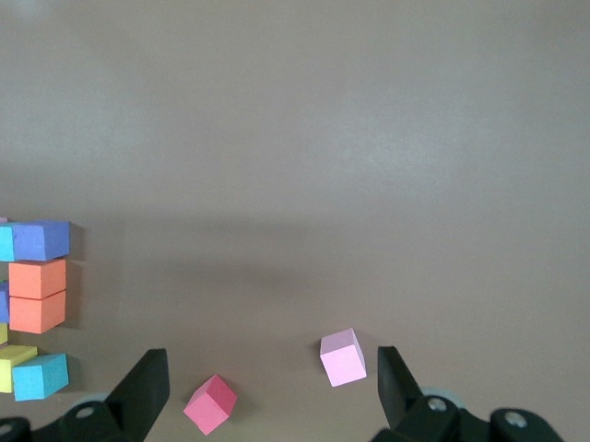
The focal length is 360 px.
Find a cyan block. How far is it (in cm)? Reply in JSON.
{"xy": [40, 377], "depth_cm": 64.0}
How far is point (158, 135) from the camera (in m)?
0.626
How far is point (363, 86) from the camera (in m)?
0.583
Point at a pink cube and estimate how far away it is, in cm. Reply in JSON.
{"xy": [209, 407], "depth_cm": 61.2}
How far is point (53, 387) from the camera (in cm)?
66.4
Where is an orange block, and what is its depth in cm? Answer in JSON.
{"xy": [33, 280], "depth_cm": 61.0}
